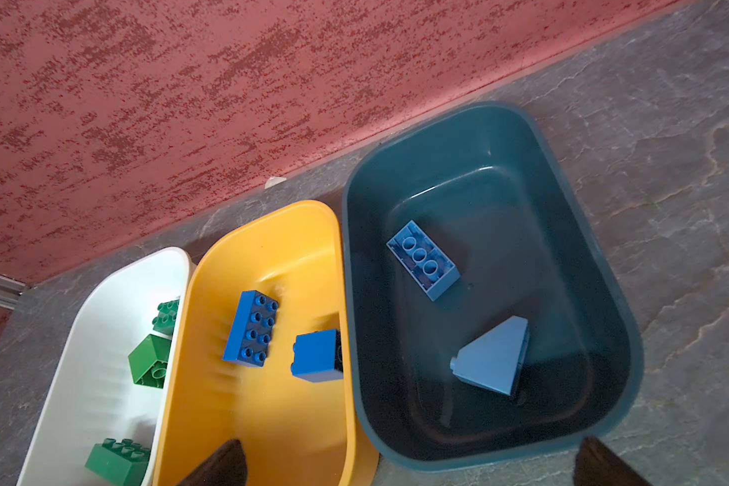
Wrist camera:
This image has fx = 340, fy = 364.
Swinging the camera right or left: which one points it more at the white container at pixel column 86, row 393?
left
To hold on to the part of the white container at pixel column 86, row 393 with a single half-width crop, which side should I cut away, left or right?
right
